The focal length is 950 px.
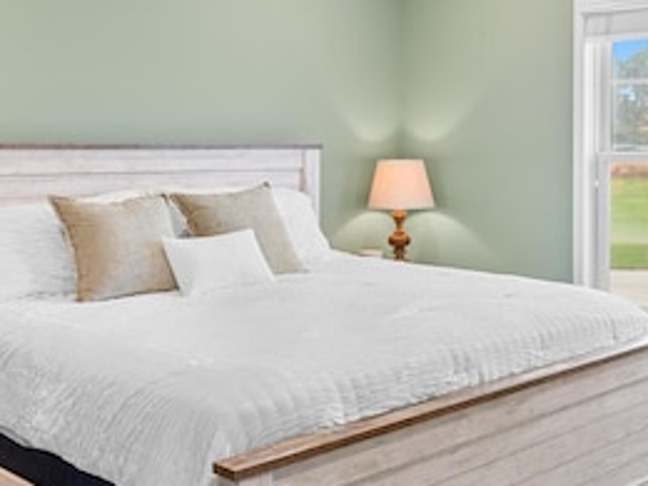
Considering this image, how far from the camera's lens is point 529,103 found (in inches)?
197

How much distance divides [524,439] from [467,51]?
9.50ft

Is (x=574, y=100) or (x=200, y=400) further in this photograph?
(x=574, y=100)

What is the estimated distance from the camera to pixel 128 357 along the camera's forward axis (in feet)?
9.04

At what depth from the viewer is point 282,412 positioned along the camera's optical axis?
2.38 metres

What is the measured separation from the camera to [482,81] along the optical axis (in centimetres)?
521

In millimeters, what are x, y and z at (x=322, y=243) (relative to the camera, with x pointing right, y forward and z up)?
(4, 4540, 8)

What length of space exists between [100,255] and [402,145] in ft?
8.30

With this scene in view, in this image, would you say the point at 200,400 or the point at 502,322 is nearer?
the point at 200,400

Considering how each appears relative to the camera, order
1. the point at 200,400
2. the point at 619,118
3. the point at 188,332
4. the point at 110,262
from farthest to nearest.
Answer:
the point at 619,118, the point at 110,262, the point at 188,332, the point at 200,400

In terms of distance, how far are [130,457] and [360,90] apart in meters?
3.34

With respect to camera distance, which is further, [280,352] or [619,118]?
[619,118]

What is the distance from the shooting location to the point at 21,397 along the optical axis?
301cm

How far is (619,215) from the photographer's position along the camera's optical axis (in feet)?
15.6

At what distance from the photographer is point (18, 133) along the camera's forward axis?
4.21 m

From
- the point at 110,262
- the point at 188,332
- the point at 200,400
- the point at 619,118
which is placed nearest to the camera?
the point at 200,400

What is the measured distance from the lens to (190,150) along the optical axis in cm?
458

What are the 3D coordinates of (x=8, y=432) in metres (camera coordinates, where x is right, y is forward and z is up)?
(-0.92, 3.11, -0.55)

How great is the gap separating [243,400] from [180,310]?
40.2 inches

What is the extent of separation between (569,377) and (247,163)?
2.27 meters

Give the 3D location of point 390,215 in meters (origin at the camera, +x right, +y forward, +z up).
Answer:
(0.39, 5.63, 0.17)

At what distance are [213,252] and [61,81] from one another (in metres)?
1.18

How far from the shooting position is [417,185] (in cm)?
524
